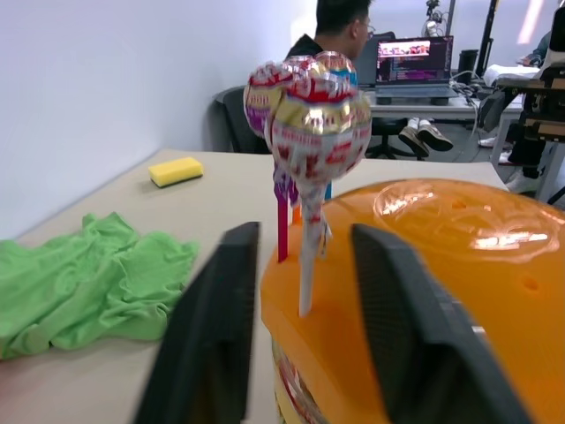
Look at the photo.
Which lies at the greater depth: point x=315, y=105 or point x=96, y=219? point x=96, y=219
Which lies at the greater depth: point x=104, y=277 or point x=33, y=239? point x=33, y=239
Which lies at the greater depth: point x=359, y=35 or point x=6, y=249? point x=359, y=35
